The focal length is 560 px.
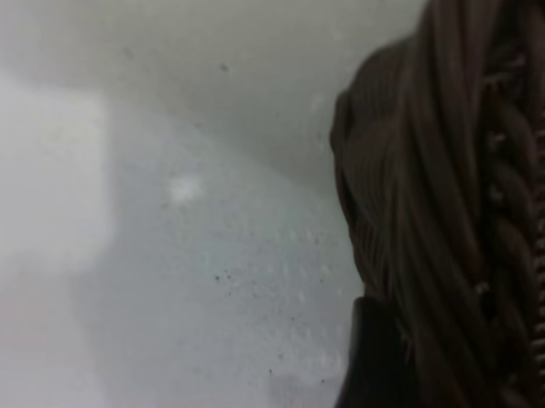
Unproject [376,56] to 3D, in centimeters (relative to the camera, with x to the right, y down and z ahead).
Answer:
(3.2, -4.6, 17.6)

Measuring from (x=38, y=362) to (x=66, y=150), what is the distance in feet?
0.201

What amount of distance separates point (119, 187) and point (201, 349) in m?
0.056

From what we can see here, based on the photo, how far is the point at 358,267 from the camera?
7.32 inches

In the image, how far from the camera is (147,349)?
0.170 metres

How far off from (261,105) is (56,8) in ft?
0.199

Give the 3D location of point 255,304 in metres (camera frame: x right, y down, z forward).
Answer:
(-0.006, 0.032, 0.178)

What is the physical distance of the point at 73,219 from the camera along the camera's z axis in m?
0.159

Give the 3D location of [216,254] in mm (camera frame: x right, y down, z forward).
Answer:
(-17, 16, 172)

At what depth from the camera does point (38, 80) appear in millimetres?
152

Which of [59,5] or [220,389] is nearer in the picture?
[59,5]

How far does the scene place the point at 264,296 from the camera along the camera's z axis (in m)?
0.178

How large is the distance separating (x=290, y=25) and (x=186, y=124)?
4.3cm

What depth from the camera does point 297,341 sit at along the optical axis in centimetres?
18.4

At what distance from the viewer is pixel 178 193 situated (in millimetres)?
166

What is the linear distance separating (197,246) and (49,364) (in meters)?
0.053

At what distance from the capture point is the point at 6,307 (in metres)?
0.158

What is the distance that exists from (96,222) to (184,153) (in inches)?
1.25

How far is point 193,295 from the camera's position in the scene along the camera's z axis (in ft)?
0.563

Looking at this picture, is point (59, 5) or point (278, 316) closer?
point (59, 5)
